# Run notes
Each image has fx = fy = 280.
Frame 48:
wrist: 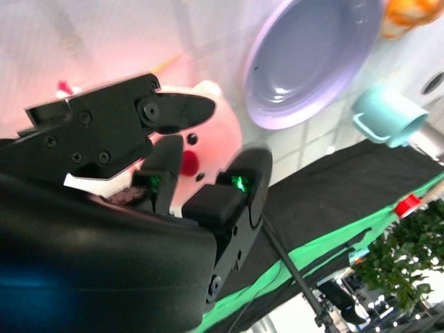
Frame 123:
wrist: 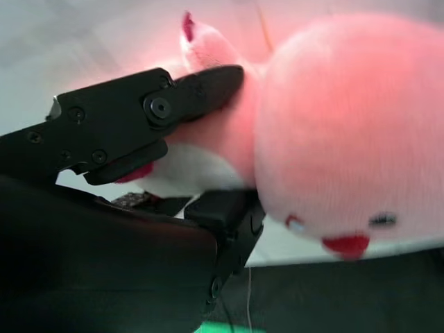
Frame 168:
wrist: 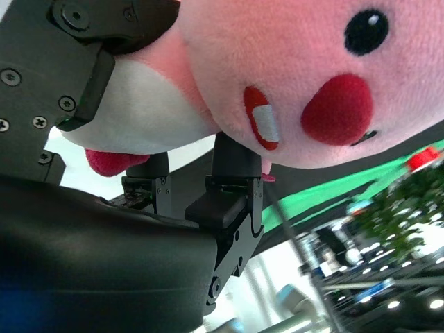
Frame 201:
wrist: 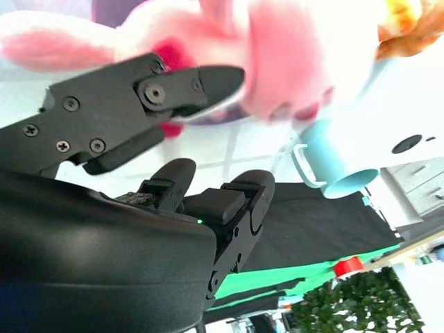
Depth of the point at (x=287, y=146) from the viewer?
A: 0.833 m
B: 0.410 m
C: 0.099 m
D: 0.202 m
B: 0.410 m
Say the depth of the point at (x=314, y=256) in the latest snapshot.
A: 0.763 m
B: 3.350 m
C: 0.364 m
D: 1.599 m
A: 0.763 m
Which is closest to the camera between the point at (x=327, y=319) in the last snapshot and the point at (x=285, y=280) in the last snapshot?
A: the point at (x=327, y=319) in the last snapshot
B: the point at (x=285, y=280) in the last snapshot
B: the point at (x=285, y=280) in the last snapshot
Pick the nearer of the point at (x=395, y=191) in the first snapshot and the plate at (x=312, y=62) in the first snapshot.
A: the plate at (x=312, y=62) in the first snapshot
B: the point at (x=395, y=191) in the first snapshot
A: the plate at (x=312, y=62) in the first snapshot
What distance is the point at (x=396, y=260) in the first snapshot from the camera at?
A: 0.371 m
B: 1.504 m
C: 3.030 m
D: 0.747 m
C: 3.030 m
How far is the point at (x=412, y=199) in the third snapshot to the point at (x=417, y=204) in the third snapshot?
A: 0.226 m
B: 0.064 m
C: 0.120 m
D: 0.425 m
B: 0.064 m
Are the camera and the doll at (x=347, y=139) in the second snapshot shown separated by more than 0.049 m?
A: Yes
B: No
A: Yes
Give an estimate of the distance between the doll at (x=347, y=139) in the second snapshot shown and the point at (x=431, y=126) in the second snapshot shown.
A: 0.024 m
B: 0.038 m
A: 0.024 m
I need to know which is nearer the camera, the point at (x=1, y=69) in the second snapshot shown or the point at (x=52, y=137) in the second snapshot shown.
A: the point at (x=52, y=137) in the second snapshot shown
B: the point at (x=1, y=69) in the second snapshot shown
A: the point at (x=52, y=137) in the second snapshot shown
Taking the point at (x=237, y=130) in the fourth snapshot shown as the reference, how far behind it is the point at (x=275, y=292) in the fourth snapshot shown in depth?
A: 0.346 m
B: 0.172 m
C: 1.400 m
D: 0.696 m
D: 0.696 m
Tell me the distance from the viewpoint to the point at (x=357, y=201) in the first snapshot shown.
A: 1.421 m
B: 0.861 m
B: 0.861 m
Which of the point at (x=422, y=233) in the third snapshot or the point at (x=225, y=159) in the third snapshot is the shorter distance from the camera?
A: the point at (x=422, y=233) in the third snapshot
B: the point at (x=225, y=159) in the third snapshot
B: the point at (x=225, y=159) in the third snapshot
